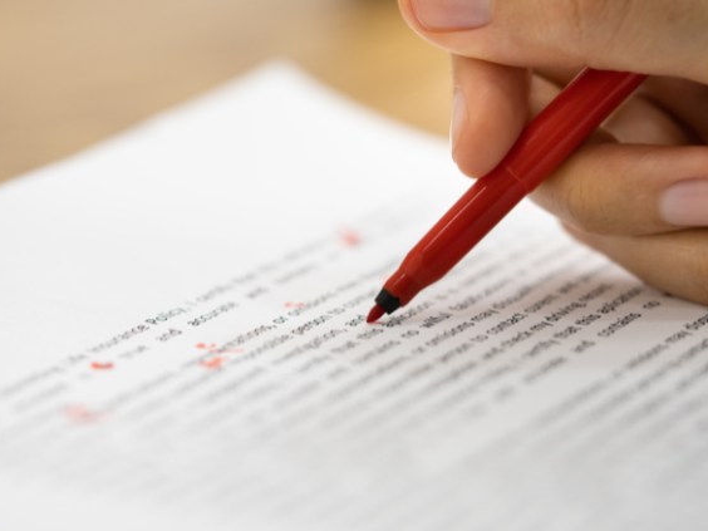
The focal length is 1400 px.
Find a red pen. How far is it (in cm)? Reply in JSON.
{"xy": [507, 181], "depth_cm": 21.6}
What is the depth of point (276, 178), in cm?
26.6
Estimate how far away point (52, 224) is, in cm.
23.9
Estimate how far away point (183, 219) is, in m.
0.247
